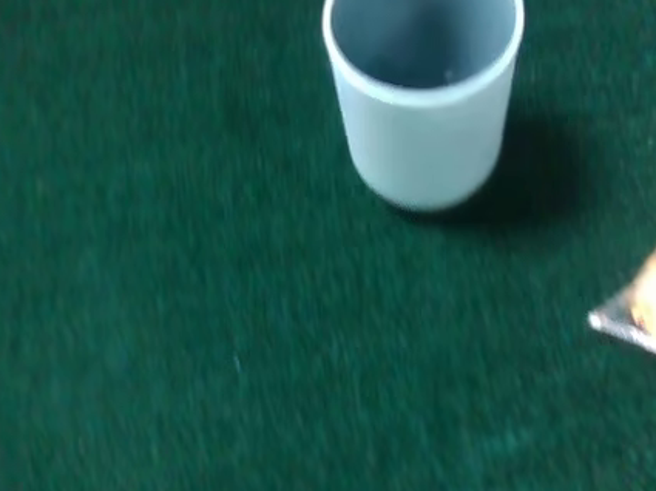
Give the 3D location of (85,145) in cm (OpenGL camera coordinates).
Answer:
(-11.6, 4.8, -44.8)

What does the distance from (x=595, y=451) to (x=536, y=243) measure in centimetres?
9.0

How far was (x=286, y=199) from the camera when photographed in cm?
42.7

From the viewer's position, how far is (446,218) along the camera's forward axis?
41.7cm

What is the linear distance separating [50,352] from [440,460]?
0.17 meters

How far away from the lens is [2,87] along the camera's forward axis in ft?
1.53

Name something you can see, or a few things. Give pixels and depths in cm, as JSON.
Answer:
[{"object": "pale blue cup", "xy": [423, 71], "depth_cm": 41.5}]

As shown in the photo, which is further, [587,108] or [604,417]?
[587,108]

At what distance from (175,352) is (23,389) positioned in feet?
0.22

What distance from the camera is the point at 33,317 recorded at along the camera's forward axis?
1.369ft

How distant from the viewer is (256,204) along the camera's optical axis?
428 millimetres

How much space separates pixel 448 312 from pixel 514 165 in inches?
3.00

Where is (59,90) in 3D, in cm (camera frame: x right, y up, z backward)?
(-13.3, 7.7, -46.2)

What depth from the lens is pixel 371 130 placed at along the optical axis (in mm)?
353

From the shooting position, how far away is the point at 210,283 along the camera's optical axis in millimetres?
415

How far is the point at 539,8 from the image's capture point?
455mm

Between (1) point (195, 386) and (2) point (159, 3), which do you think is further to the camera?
(2) point (159, 3)
